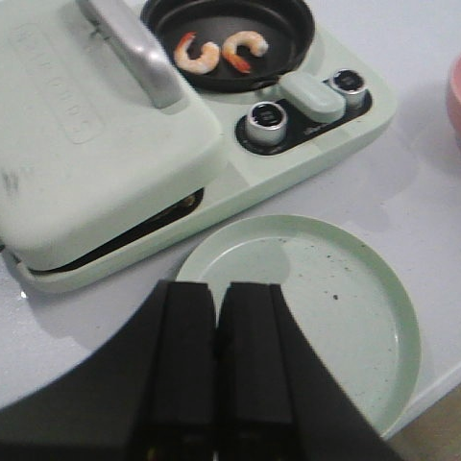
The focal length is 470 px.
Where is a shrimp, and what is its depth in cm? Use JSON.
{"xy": [250, 38], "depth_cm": 46.2}
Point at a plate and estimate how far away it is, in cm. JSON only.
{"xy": [348, 300], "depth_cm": 37.5}
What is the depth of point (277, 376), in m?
0.080
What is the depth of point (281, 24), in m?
0.483
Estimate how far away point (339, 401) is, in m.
0.075
